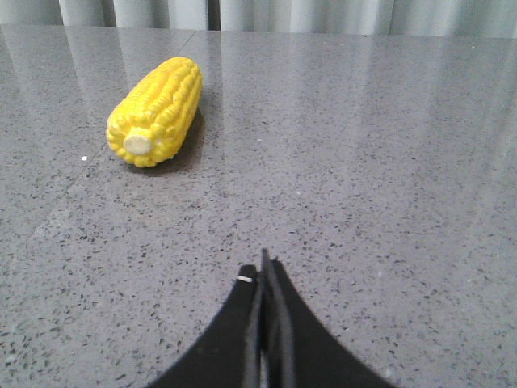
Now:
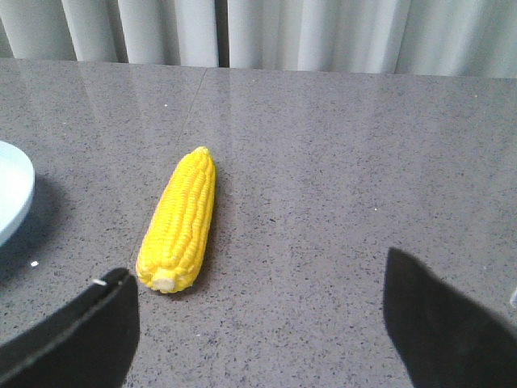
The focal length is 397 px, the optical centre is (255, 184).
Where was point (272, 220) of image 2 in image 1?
[265, 122]
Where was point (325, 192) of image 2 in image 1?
[323, 105]
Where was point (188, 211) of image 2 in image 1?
[169, 84]
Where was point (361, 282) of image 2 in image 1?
[366, 164]
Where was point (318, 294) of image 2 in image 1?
[318, 172]
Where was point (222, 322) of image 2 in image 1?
[207, 192]
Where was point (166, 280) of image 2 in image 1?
[141, 139]
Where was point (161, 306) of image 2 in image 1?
[135, 181]
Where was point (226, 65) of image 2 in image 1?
[217, 29]
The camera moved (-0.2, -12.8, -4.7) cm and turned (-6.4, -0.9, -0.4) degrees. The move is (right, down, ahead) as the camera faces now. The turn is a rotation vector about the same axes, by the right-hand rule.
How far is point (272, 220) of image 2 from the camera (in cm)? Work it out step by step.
Same point in image 1: (265, 122)
Lens distortion: small
Without the rotation = (265, 122) rotated by (6.4, 0.9, 0.4) degrees = (272, 76)
Disparity in y = 76 - 220 = -144 px
Pixels from centre = 76 - 184 = -108 px
Depth = (focal length × move down - pixels from centre × move ahead) / disparity = (397 × (-12.8) - (-108) × (-4.7)) / (-144) = (-5081.6 - 507.6) / (-144) = -5589.2 / (-144) = 38.8 cm
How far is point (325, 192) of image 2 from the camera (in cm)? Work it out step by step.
Same point in image 1: (323, 105)
Lens distortion: small
Without the rotation = (323, 105) rotated by (6.4, 0.9, 0.4) degrees = (332, 58)
Disparity in y = 58 - 192 = -134 px
Pixels from centre = 58 - 184 = -126 px
Depth = (focal length × move down - pixels from centre × move ahead) / disparity = (397 × (-12.8) - (-126) × (-4.7)) / (-134) = (-5081.6 - 592.2) / (-134) = -5673.8 / (-134) = 42.3 cm
